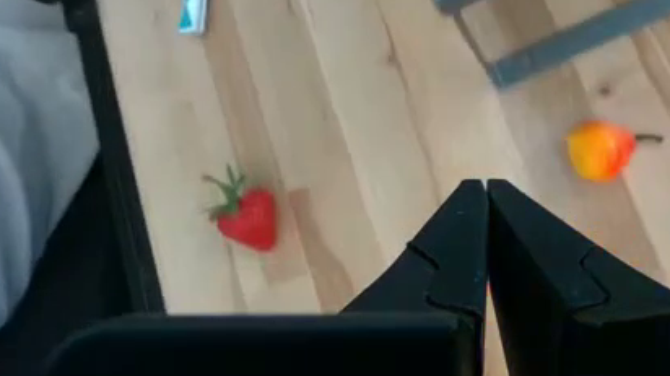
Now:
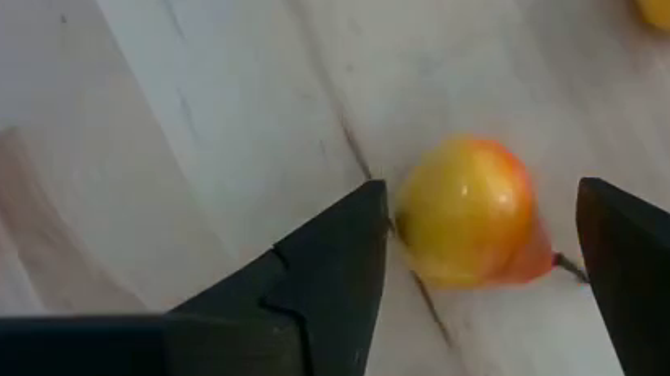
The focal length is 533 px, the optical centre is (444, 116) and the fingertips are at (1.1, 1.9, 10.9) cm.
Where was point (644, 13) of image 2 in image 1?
[574, 169]
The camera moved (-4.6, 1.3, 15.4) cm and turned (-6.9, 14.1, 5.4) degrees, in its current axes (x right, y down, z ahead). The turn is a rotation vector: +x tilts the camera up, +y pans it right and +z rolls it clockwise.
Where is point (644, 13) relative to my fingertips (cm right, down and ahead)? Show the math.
In image 1: (574, 169)
Lens distortion: small
Corrected for the turn = (574, 169) rotated by (6.9, -14.1, -5.4) degrees = (441, 98)
Disparity in x = 441 - 644 = -203 px
Pixels from centre = 441 - 444 = -3 px
Depth = (focal length · move right - pixels from centre · move ahead) / disparity = (533 · (-4.6) - (-3) · 15.4) / (-203) = (-2451.8 - (-46.2)) / (-203) = -2405.6 / (-203) = 11.9 cm
Right of the camera = (x - centre x) · depth / focal length = (644 - 444) · 11.9 / 533 = 4.5 cm
Down from the camera = (y - centre y) · depth / focal length = (13 - 116) · 11.9 / 533 = -2.3 cm
Offset = (right, down, depth) - fingertips = (4.5, -2.3, 11.9) - (1.1, 1.9, 10.9) = (3.4, -4.2, 1.0) cm
Would the fingertips close on that exact spot? no
